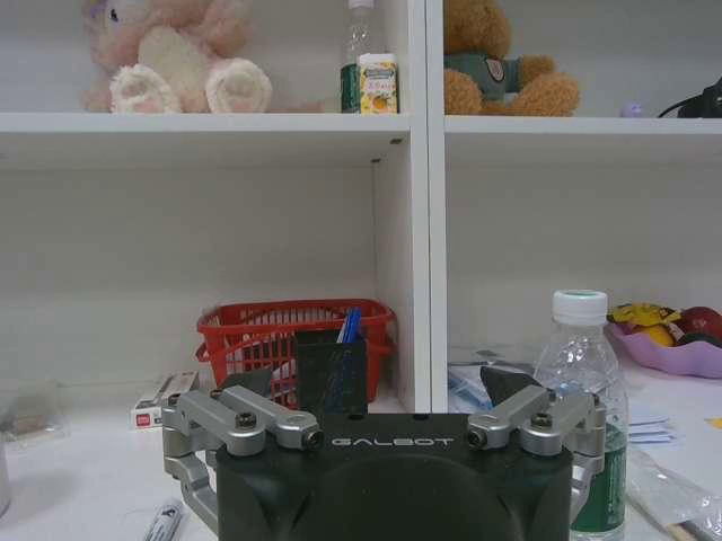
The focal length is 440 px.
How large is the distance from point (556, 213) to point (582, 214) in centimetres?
4.9

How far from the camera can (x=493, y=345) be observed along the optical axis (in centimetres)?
75.8

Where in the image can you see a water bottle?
(580, 352)

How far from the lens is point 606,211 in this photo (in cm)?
76.7

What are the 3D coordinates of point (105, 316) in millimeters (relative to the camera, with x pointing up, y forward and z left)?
(-64, 669, 382)

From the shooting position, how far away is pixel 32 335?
0.656m

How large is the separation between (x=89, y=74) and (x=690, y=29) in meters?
0.986

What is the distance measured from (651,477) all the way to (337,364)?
0.280 metres

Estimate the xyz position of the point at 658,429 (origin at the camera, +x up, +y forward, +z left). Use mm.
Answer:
(-165, 459, -320)

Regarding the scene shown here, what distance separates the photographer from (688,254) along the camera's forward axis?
798 millimetres

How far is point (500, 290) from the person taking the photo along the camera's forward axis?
0.755 meters

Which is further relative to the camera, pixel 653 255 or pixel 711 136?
pixel 653 255

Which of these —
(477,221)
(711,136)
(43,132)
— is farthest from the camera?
(477,221)

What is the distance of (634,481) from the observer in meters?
0.343

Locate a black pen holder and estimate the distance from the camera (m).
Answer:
(329,373), 0.452 m

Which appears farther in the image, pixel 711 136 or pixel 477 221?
pixel 477 221

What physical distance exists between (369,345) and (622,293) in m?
0.530

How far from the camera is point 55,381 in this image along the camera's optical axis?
667mm

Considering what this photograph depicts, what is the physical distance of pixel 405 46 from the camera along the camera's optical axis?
18.72 inches
